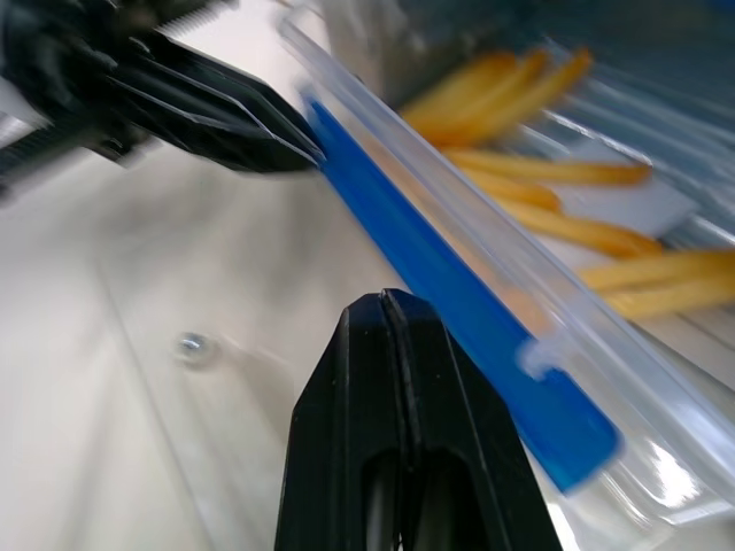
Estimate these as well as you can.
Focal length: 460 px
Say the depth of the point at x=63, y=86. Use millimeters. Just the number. 128
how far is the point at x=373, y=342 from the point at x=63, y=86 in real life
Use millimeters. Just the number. 122
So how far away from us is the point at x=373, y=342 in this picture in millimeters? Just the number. 72
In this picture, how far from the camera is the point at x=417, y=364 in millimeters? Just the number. 66
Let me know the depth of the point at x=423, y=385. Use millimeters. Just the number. 64
